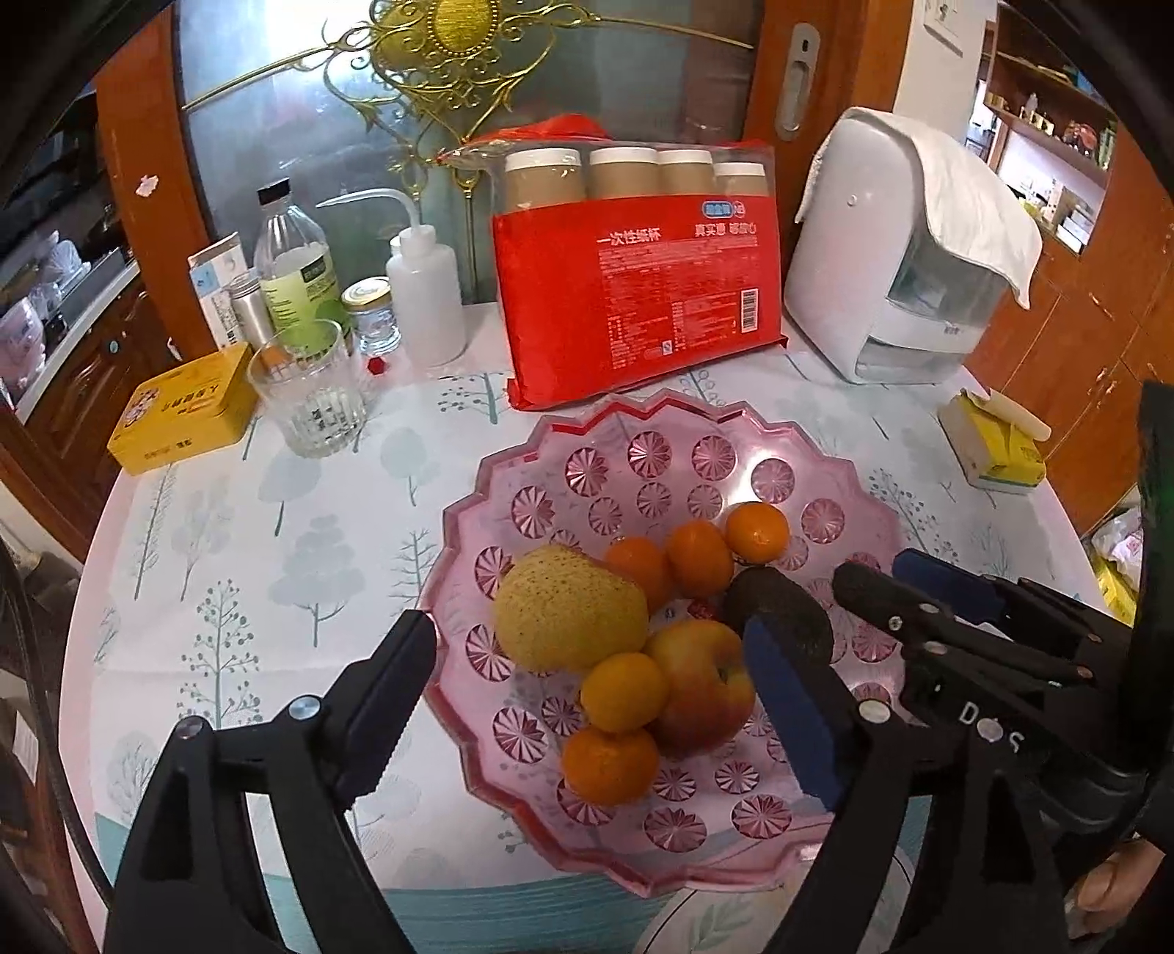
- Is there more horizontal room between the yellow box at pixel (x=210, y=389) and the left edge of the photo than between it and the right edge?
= no
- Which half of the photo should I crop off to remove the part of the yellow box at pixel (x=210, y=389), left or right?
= left
